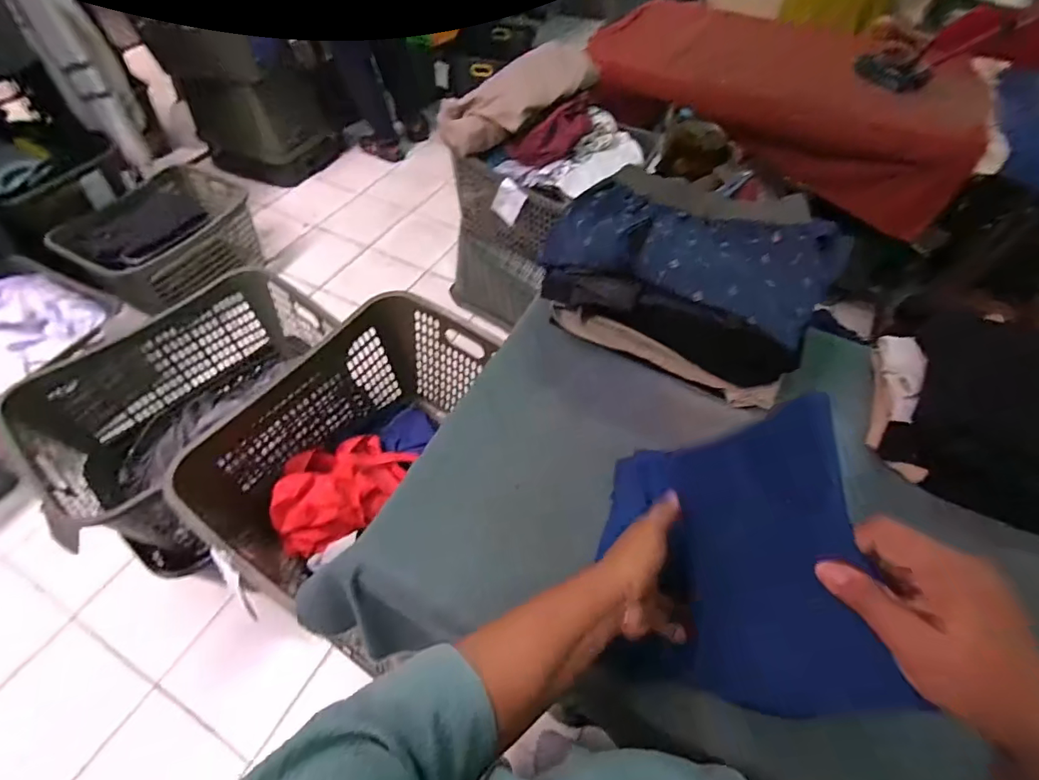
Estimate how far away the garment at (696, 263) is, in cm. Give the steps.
Edges: (568, 206), (828, 293)
True size ~ 33.9 cm
Size in the image = sqrt((828 - 568)**2 + (293 - 206)**2) = 274 px
Focal length ~ 490 px
Distance from the camera = focal length * true size / size in the image = 490 * 33.9 / 274 = 60.6 cm
